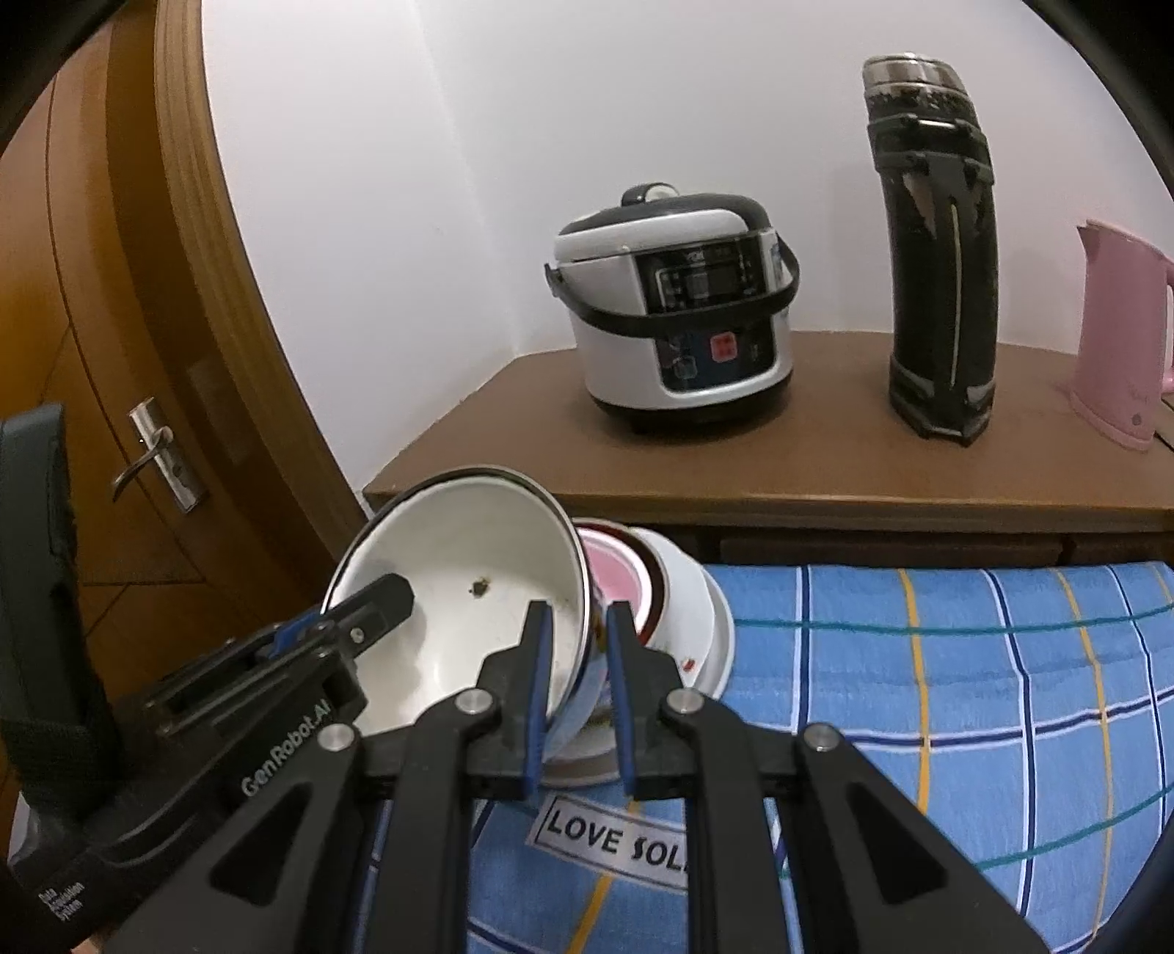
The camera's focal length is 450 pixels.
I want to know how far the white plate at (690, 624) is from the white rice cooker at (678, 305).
22.9 centimetres

